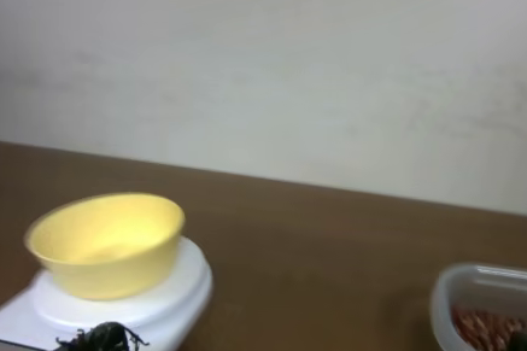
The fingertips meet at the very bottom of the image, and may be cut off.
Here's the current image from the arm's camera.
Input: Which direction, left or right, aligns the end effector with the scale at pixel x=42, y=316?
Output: left
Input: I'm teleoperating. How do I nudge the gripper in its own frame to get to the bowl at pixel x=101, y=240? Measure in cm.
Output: 21.4 cm to the left, then 12.0 cm down, then 25.7 cm forward
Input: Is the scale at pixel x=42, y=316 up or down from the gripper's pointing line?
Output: down
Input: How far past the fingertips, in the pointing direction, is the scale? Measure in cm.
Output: 16.7 cm
